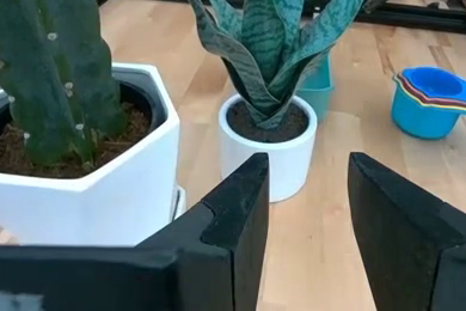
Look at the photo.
**Is the blue measuring cup found on the right side of the jaws from the camera's view? Write 1 for yes and 0 for no.**
1

**Could you estimate how far the blue measuring cup is from the camera? Report lengths in m. Answer in a sentence.**
Its depth is about 0.448 m.

